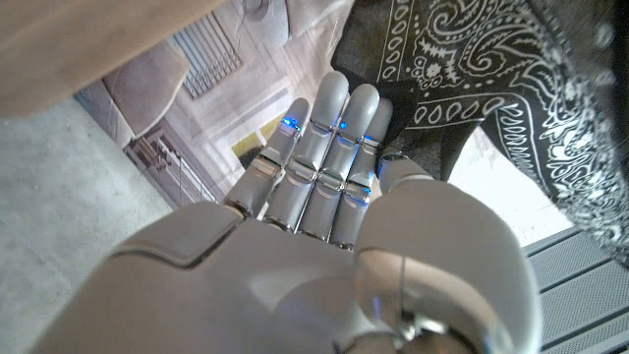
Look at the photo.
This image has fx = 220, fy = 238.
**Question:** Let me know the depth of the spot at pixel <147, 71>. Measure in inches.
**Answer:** 17.8

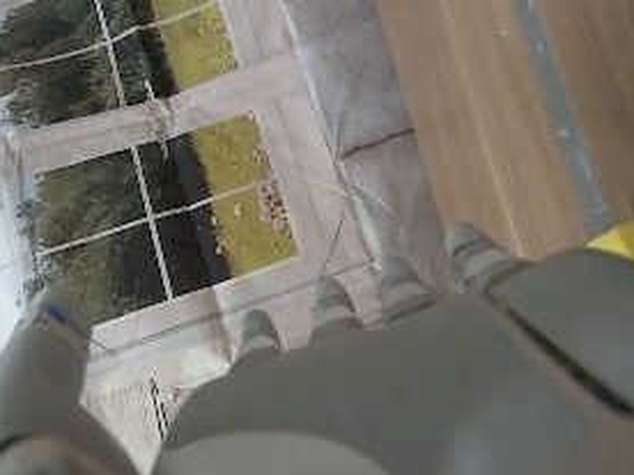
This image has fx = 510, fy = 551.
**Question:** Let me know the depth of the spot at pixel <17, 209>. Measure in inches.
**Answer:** 17.9

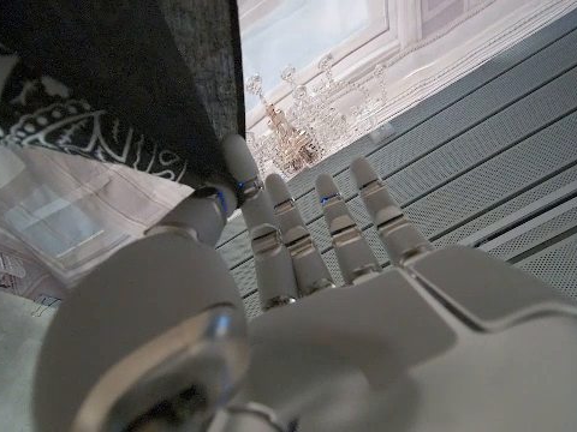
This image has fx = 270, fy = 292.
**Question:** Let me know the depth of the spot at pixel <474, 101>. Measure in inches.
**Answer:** 55.1

